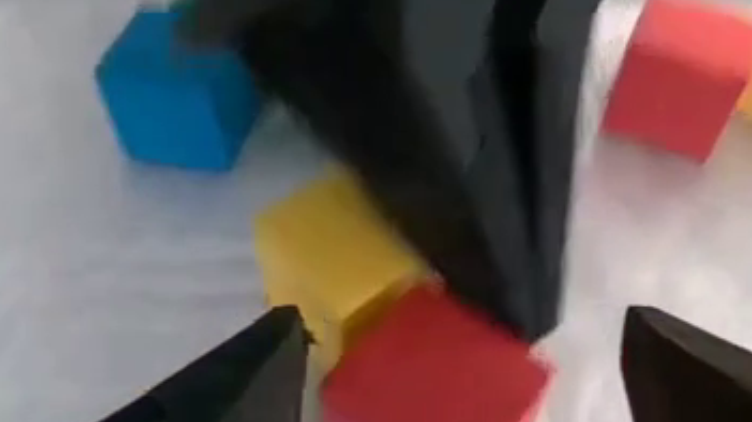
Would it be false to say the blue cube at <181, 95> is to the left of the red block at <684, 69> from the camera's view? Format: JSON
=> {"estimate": "no"}
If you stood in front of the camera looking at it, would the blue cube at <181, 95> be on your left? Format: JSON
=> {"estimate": "no"}
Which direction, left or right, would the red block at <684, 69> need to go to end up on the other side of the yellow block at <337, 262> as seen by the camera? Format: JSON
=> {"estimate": "left"}
